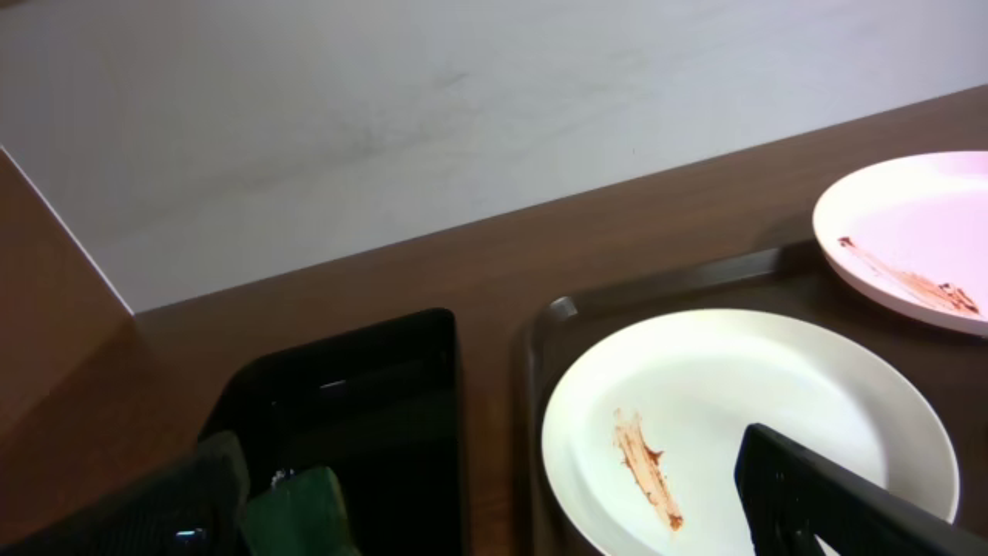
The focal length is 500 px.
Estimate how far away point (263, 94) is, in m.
0.542
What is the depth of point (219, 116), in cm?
55.2
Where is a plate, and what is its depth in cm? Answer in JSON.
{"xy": [707, 371], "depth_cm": 31.3}
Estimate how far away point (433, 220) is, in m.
0.621
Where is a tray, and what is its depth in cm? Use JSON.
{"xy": [780, 280], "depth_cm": 37.3}
